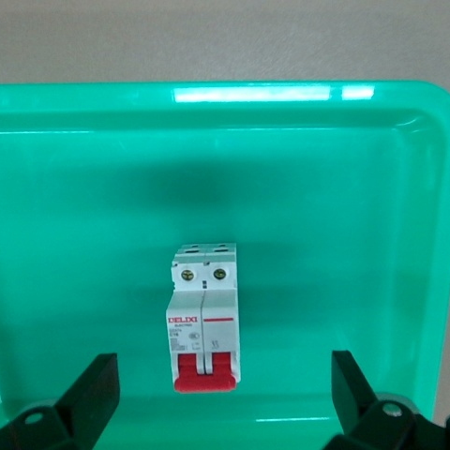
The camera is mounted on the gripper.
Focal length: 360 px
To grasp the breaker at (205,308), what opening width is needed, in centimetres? about 3.6 cm
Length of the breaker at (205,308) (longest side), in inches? about 3.3 in
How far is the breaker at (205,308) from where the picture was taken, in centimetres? about 18.5 cm
